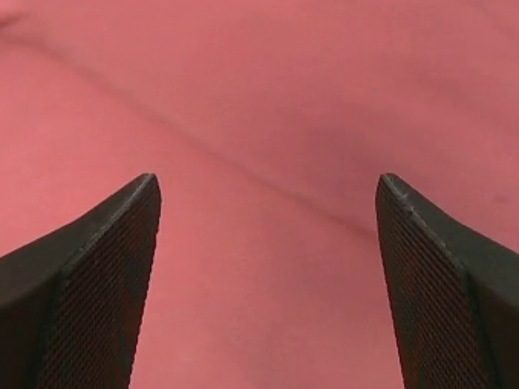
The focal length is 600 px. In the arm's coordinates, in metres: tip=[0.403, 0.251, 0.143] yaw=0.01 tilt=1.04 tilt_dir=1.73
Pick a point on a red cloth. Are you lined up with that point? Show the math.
Red cloth: at (45, 6)
Where the gripper would land if it went straight down: (343, 193)
Offset right in the picture: about -0.157 m
Offset up in the picture: about 0.100 m
Picture right, in the arm's axes = (cos(yaw), sin(yaw)) = (cos(0.01), sin(0.01)) = (1.000, 0.010)
Picture up, in the arm's axes = (-sin(yaw), cos(yaw)) = (-0.010, 1.000)
Move = offset right * picture right + offset up * picture up = -0.157 * (1.000, 0.010) + 0.100 * (-0.010, 1.000) = (-0.158, 0.098) m
Goal = tip + move = (0.403, 0.251) + (-0.158, 0.098) = (0.245, 0.349) m
Distance to move = sqrt((-0.158)^2 + 0.098^2) = 0.186 m
Lined up (within 0.02 m)? 0.186 >= 0.02, so no
